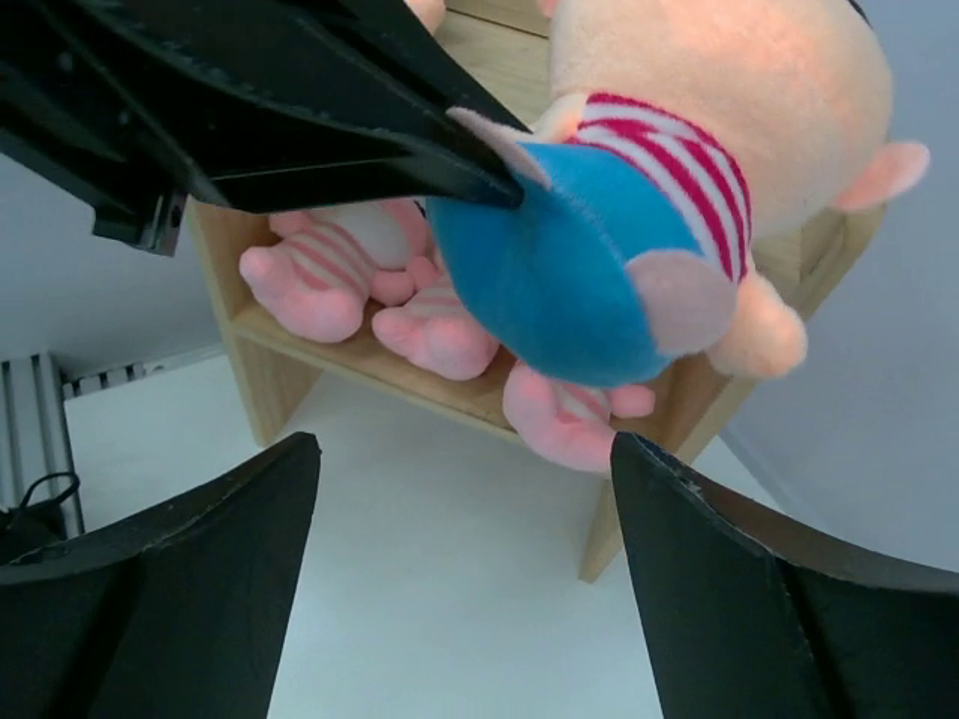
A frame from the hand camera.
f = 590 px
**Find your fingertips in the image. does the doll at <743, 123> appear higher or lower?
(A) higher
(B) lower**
(A) higher

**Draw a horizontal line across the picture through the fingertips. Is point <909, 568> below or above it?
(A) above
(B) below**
(B) below

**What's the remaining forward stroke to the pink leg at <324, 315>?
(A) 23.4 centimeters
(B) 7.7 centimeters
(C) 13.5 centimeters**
(A) 23.4 centimeters

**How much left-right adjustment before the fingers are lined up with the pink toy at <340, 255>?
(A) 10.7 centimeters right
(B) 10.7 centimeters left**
(B) 10.7 centimeters left

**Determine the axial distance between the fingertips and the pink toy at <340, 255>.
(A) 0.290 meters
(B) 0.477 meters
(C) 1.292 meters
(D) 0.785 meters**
(A) 0.290 meters

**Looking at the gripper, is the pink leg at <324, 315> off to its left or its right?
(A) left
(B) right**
(A) left

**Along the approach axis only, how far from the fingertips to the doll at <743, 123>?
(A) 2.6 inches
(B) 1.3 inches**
(A) 2.6 inches

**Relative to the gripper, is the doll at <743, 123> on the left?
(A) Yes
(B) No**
(B) No

